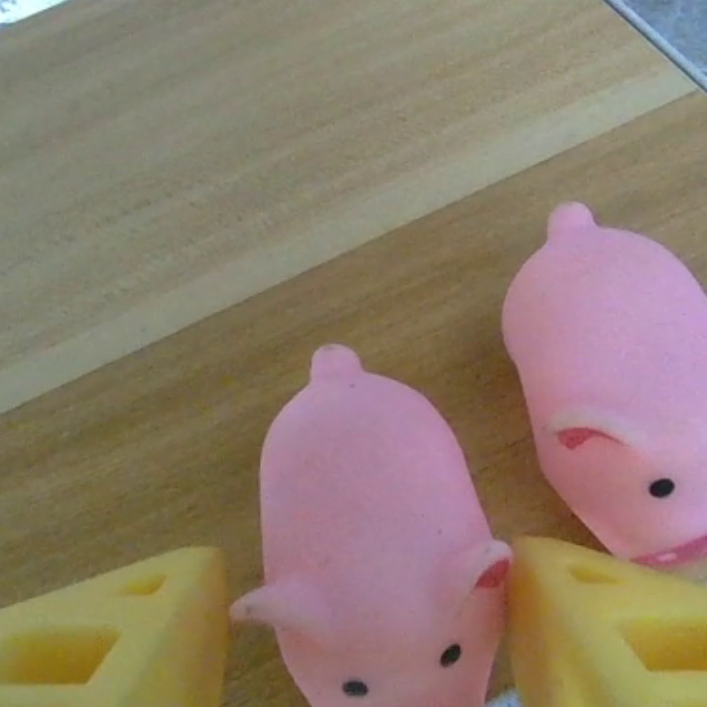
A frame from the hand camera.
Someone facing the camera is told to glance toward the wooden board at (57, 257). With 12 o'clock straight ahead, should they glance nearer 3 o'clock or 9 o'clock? 3 o'clock
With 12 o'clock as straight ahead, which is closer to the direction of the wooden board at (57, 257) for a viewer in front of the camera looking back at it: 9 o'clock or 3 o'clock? 3 o'clock
